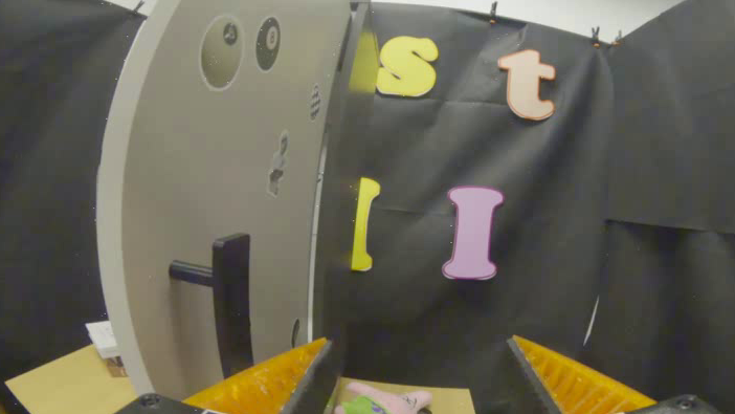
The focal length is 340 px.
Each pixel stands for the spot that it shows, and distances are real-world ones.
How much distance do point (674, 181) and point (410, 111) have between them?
77.2 cm

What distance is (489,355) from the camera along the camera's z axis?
94.2 centimetres

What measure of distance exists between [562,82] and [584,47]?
0.697 ft

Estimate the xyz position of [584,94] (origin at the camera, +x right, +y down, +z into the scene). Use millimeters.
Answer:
(680, -431, 890)

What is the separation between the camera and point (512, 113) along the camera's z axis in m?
0.93

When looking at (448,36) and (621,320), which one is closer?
(621,320)

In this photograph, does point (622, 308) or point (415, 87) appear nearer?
point (622, 308)

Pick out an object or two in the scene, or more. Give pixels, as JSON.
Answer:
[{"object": "tall pale grey cabinet door", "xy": [229, 146]}]

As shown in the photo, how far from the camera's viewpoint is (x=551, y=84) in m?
0.91

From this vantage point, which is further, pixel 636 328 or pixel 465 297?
pixel 465 297

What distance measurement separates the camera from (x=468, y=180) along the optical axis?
0.95 metres

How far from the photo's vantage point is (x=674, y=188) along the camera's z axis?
0.59 metres

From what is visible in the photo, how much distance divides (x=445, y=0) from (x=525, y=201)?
0.86 m

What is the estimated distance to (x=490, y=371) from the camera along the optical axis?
94.0 centimetres

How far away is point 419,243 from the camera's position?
97.1 centimetres

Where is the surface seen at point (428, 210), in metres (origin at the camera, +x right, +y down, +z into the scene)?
(0.174, 0.010, 0.969)

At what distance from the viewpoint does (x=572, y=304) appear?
0.89m

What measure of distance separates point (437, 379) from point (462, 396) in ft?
0.67
